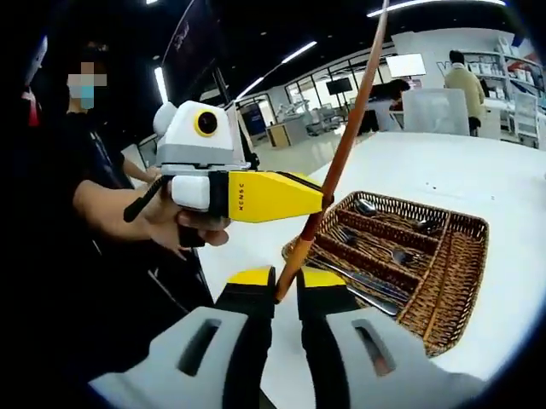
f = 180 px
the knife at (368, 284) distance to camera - 0.25 metres.
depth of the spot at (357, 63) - 4.18 metres.
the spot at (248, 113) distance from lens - 6.05 metres.
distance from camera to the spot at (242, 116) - 6.07 metres.
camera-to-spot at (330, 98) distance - 5.26 metres.
